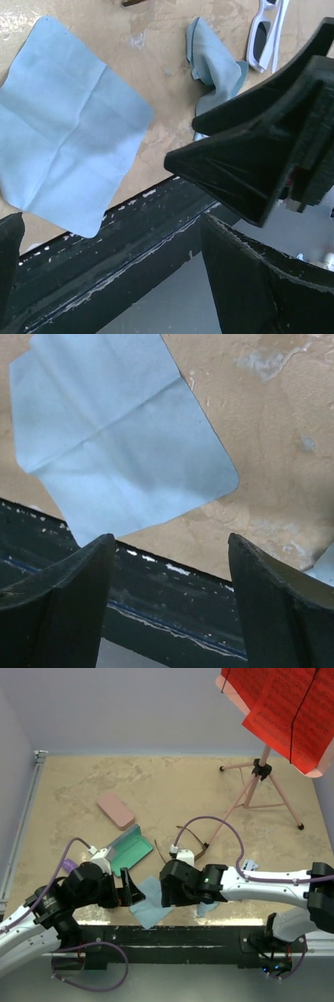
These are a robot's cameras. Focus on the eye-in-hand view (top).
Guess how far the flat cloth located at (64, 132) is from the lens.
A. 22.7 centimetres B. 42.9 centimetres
A. 22.7 centimetres

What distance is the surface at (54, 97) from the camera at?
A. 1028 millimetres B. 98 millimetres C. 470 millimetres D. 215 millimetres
D. 215 millimetres

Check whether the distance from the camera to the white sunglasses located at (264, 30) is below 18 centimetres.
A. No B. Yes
A. No

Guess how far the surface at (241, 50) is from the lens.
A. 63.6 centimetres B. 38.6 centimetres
B. 38.6 centimetres

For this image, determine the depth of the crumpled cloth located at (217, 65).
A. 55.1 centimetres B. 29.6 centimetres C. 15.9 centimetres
B. 29.6 centimetres

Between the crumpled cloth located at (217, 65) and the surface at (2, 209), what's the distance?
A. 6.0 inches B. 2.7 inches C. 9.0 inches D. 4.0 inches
C. 9.0 inches

